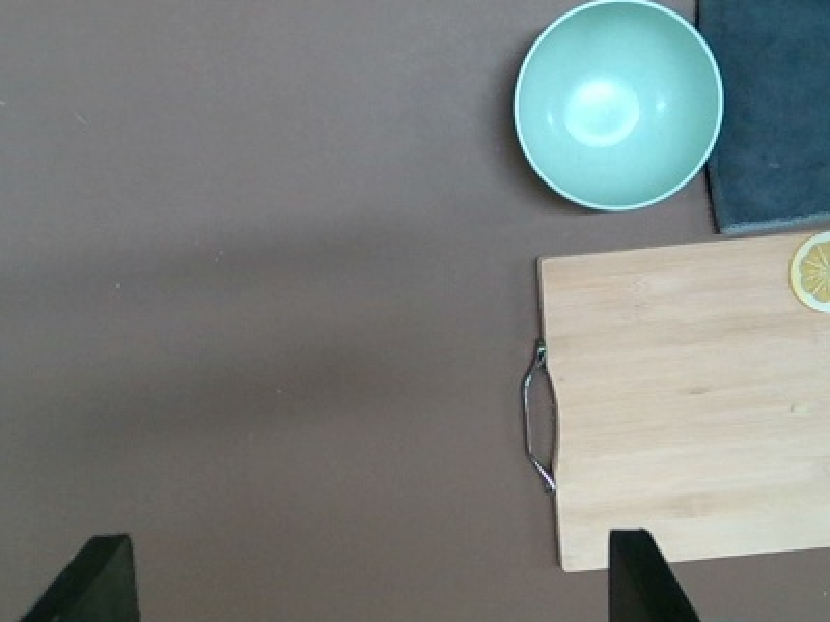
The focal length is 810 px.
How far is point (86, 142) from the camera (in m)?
0.56
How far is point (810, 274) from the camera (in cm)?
56.3
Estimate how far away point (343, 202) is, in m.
0.56
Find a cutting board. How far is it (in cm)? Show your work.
Location: (735, 407)
Edge pixels: (760, 238), (790, 549)
Size in pixels = √((790 − 760)² + (549 − 238)²) = 312 px
Physical size ≈ 23.4 cm
Distance = focal length × physical size ÷ size in pixels = 810 × 23.4 ÷ 312 = 60.8 cm
